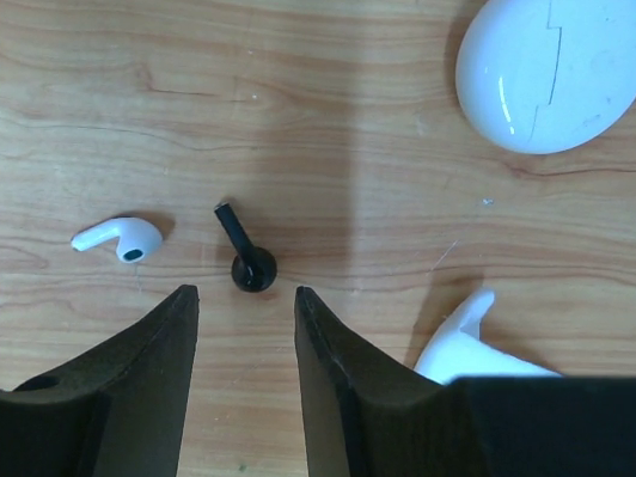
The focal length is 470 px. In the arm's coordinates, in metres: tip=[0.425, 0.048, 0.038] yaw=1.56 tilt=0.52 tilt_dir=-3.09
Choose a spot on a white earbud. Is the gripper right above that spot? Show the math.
White earbud: at (140, 238)
Spot straight below the gripper: (248, 282)
Offset right in the picture ≈ -0.035 m
Offset up in the picture ≈ 0.018 m
Picture right, in the arm's axes = (cos(yaw), sin(yaw)) = (cos(1.56), sin(1.56)) = (0.011, 1.000)
Picture up, in the arm's axes = (-sin(yaw), cos(yaw)) = (-1.000, 0.011)
Move = offset right × picture right + offset up × picture up = -0.035 × (0.011, 1.000) + 0.018 × (-1.000, 0.011) = (-0.018, -0.035) m
New position = tip + move = (0.425, 0.048) + (-0.018, -0.035) = (0.407, 0.013) m
Length of the move = √((-0.018)² + (-0.035)²) = 0.039 m
Lined up (within 0.02 m)? 0.039 ≥ 0.02, so no
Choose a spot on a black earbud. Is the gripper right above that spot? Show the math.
Black earbud: at (254, 265)
Spot straight below the gripper: (248, 282)
Offset right in the picture ≈ 0.002 m
Offset up in the picture ≈ 0.007 m
Picture right, in the arm's axes = (cos(yaw), sin(yaw)) = (cos(1.56), sin(1.56)) = (0.011, 1.000)
Picture up, in the arm's axes = (-sin(yaw), cos(yaw)) = (-1.000, 0.011)
Move = offset right × picture right + offset up × picture up = 0.002 × (0.011, 1.000) + 0.007 × (-1.000, 0.011) = (-0.007, 0.002) m
New position = tip + move = (0.425, 0.048) + (-0.007, 0.002) = (0.418, 0.050) m
Length of the move = √((-0.007)² + 0.002²) = 0.007 m
Lined up (within 0.02 m)? 0.007 < 0.02, so yes
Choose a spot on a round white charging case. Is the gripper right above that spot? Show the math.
Round white charging case: at (554, 59)
Spot straight below the gripper: (248, 282)
Offset right in the picture ≈ 0.083 m
Offset up in the picture ≈ 0.073 m
Picture right, in the arm's axes = (cos(yaw), sin(yaw)) = (cos(1.56), sin(1.56)) = (0.011, 1.000)
Picture up, in the arm's axes = (-sin(yaw), cos(yaw)) = (-1.000, 0.011)
Move = offset right × picture right + offset up × picture up = 0.083 × (0.011, 1.000) + 0.073 × (-1.000, 0.011) = (-0.072, 0.084) m
New position = tip + move = (0.425, 0.048) + (-0.072, 0.084) = (0.353, 0.132) m
Length of the move = √((-0.072)² + 0.084²) = 0.111 m
Lined up (within 0.02 m)? 0.111 ≥ 0.02, so no
